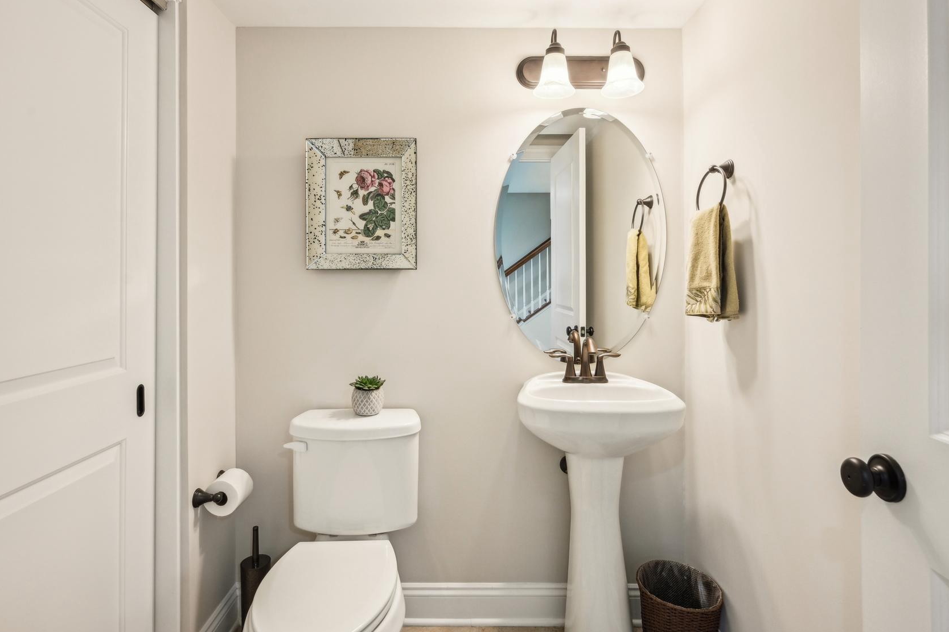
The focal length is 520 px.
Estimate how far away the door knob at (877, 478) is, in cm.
74.2
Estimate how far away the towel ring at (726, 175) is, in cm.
149.7
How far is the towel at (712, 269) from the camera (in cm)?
149.7
